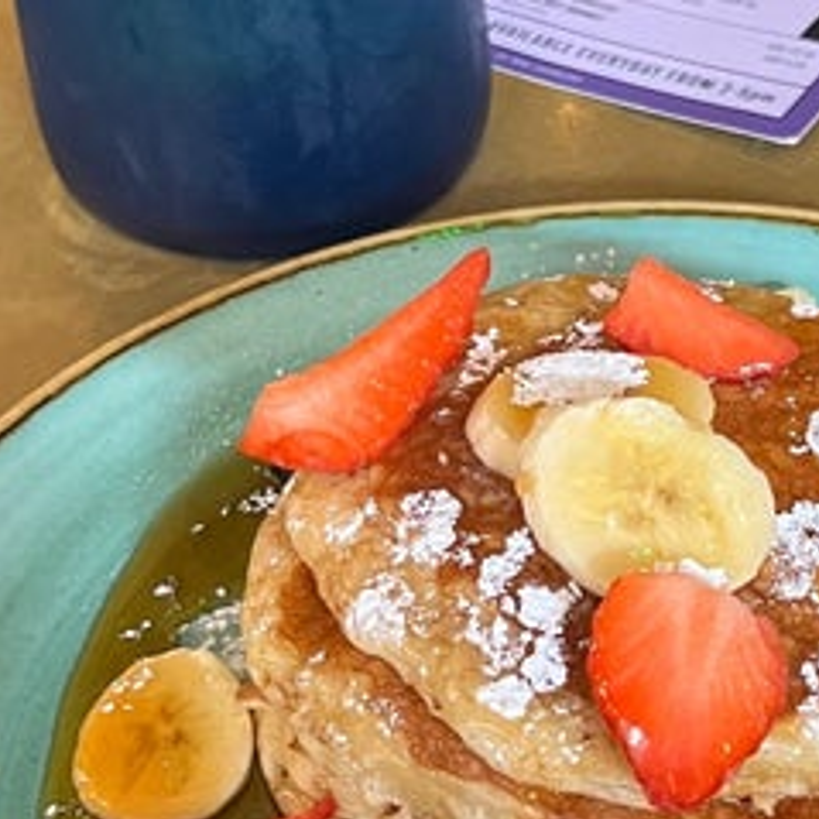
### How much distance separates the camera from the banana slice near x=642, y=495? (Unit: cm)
About 44.7 centimeters.

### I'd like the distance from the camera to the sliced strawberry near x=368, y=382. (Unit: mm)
483 millimeters or so.

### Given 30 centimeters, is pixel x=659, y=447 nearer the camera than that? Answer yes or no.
no

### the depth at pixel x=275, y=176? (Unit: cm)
Around 57.5 centimeters.

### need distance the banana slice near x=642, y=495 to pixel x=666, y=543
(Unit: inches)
Somewhere around 0.3 inches.

